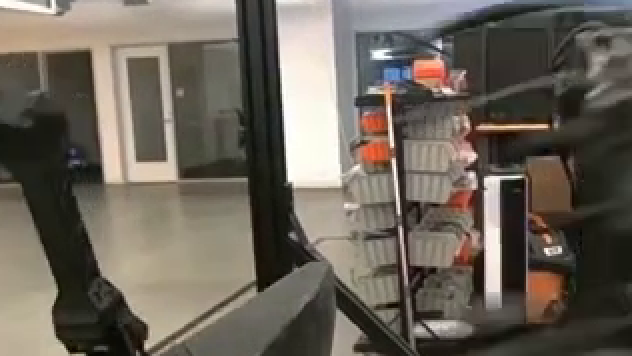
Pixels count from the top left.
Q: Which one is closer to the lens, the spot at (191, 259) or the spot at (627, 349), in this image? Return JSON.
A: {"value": "spot at (627, 349)"}
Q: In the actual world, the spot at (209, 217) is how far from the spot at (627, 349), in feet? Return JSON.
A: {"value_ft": 17.1}
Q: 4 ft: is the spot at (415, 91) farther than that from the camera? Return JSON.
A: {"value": true}
